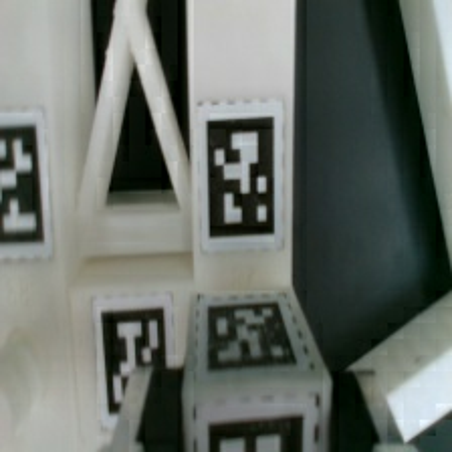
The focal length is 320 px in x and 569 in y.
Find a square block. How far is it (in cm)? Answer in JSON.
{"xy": [239, 156], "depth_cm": 9.1}
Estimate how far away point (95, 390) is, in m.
0.10
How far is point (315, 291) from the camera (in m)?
0.20
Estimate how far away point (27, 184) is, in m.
0.09
